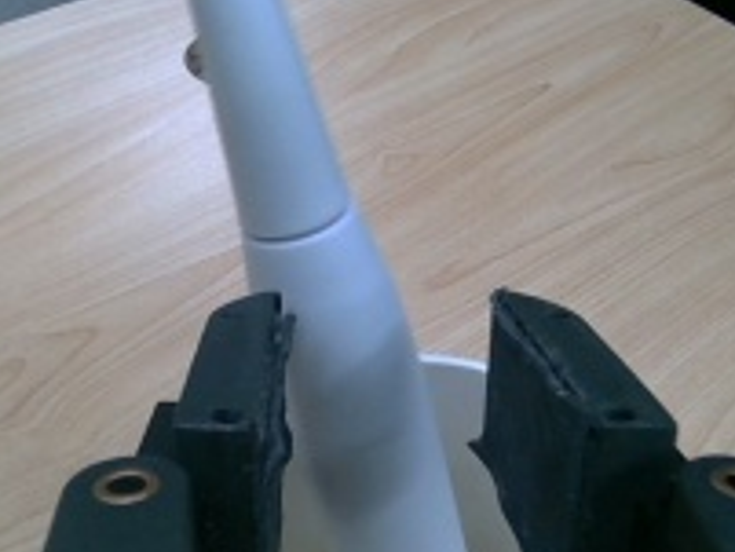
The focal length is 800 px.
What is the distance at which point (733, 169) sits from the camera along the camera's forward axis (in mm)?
365

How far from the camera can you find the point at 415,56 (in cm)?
39.3

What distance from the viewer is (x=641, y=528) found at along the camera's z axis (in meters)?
0.076

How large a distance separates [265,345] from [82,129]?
10.55 inches

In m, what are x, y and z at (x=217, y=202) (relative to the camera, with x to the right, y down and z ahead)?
(-0.059, -0.028, 0.307)

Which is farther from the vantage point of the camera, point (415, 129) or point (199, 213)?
point (415, 129)

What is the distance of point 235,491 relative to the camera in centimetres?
7.2

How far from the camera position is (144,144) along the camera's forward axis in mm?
324

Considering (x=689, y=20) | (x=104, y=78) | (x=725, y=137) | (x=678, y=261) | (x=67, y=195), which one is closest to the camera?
(x=67, y=195)

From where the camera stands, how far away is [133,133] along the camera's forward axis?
328mm

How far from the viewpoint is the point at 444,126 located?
0.358 metres

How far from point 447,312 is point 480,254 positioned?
0.034 metres

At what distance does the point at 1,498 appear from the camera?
0.705 ft

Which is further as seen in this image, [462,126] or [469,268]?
[462,126]

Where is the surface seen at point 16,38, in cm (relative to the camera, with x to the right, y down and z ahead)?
(-16.3, -11.0, 36.0)

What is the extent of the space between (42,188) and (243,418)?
0.257m

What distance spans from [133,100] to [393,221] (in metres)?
0.128
